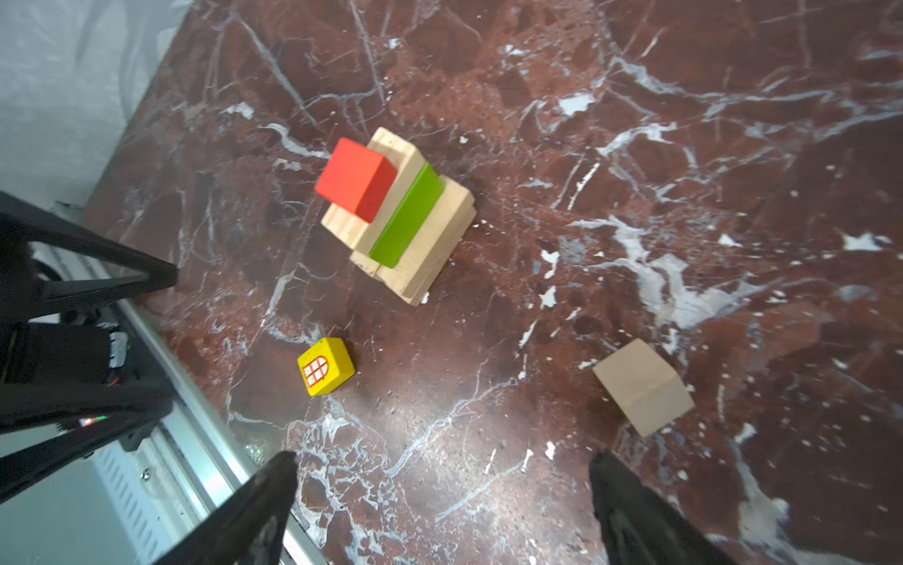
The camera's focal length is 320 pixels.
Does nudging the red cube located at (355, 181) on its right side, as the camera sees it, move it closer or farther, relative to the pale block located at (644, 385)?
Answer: farther
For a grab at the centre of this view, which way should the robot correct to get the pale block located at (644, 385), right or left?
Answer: right
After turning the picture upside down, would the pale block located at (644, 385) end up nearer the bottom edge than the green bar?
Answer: no
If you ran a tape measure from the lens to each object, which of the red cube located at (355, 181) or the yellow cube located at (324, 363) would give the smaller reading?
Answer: the red cube
